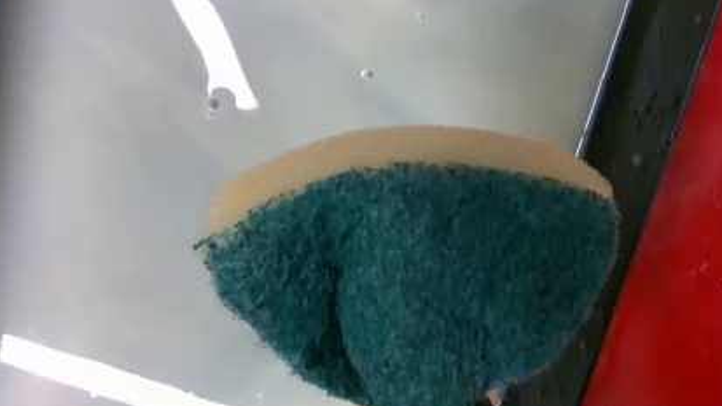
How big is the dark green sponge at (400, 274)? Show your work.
Real size ≈ 4.0 cm
Edge pixels: (304, 379), (497, 170)
Size in the image = √((497 − 304)² + (379 − 170)²) = 284 px
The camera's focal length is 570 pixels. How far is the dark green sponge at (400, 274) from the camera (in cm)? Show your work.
Depth = focal length × real size ÷ size in the image = 570 × 4.0 ÷ 284 = 8.0 cm
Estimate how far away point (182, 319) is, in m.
0.173
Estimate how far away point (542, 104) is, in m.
0.162
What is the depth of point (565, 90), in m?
0.161
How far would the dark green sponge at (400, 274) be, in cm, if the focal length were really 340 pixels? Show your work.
Depth = focal length × real size ÷ size in the image = 340 × 4.0 ÷ 284 = 4.8 cm
